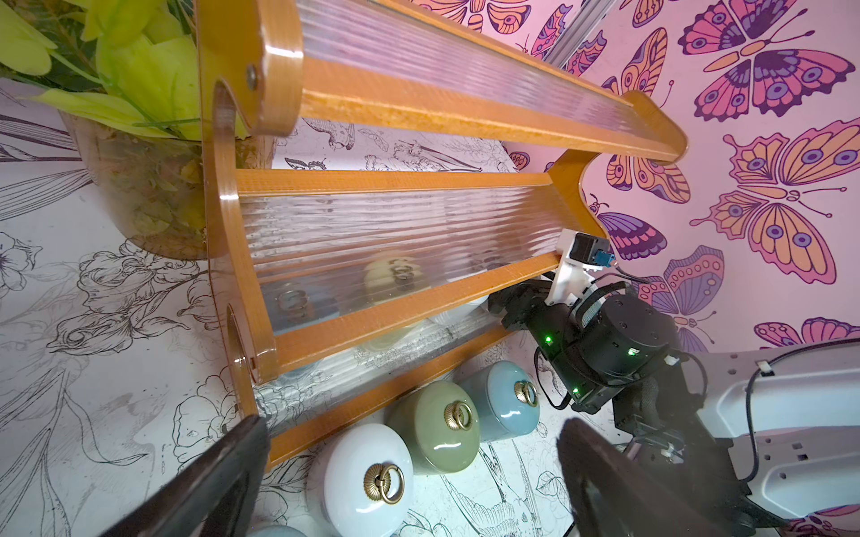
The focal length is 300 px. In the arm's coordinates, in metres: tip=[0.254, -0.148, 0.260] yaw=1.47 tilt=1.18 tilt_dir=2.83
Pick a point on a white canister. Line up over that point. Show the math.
White canister: pixel (359, 478)
Spot straight below the gripper: (290, 486)
Gap right in the picture ~ 0.037 m
Gap up in the picture ~ 0.001 m
Picture right, in the arm's axes = (cos(yaw), sin(yaw)) = (cos(1.47), sin(1.47)) = (0.101, 0.995)
Picture up, in the arm's axes = (-sin(yaw), cos(yaw)) = (-0.995, 0.101)
Move = gap right * picture right + gap up * picture up = 0.037 * (0.101, 0.995) + 0.001 * (-0.995, 0.101) = (0.003, 0.037) m
Goal = tip + move = (0.254, -0.148) + (0.003, 0.037) = (0.257, -0.111) m
Length of the move = sqrt(0.003**2 + 0.037**2) = 0.037 m
Lined up to begin with (within 0.02 m)? 0.037 >= 0.02, so no
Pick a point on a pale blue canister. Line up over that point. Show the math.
Pale blue canister: pixel (500, 388)
Spot straight below the gripper: (290, 486)
Gap right in the picture ~ 0.188 m
Gap up in the picture ~ 0.082 m
Picture right, in the arm's axes = (cos(yaw), sin(yaw)) = (cos(1.47), sin(1.47)) = (0.101, 0.995)
Picture up, in the arm's axes = (-sin(yaw), cos(yaw)) = (-0.995, 0.101)
Move = gap right * picture right + gap up * picture up = 0.188 * (0.101, 0.995) + 0.082 * (-0.995, 0.101) = (-0.063, 0.195) m
Goal = tip + move = (0.254, -0.148) + (-0.063, 0.195) = (0.191, 0.047) m
Length of the move = sqrt((-0.063)**2 + 0.195**2) = 0.205 m
Lined up to begin with (within 0.02 m)? 0.205 >= 0.02, so no
